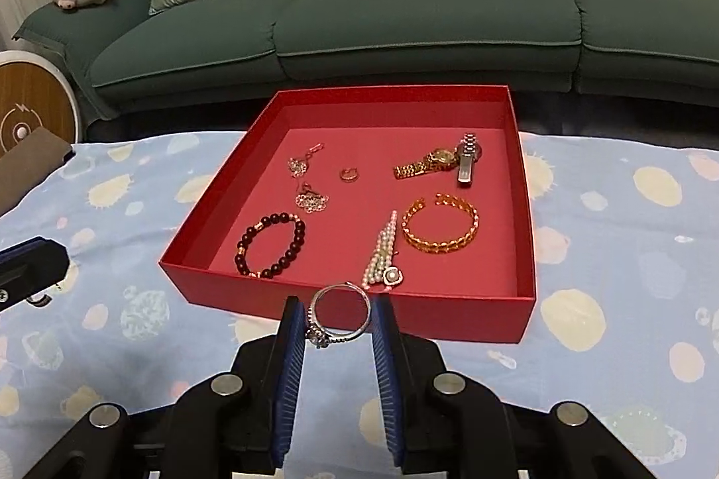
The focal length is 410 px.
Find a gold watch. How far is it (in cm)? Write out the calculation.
Position in the image: (441, 161)
Edges: (393, 168), (456, 157)
Apparent size = √((456 − 393)² + (168 − 157)²) = 64 px
Actual size ≈ 5.8 cm
Depth = focal length × actual size / apparent size = 410 × 5.8 / 64 = 37.2 cm
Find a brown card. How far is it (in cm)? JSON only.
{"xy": [43, 152], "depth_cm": 55.4}
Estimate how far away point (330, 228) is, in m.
0.328
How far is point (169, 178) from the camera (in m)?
0.436
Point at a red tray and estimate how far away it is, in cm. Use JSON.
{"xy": [477, 274], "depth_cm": 26.6}
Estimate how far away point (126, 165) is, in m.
0.478
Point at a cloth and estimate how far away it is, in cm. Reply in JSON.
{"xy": [654, 238], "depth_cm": 24.5}
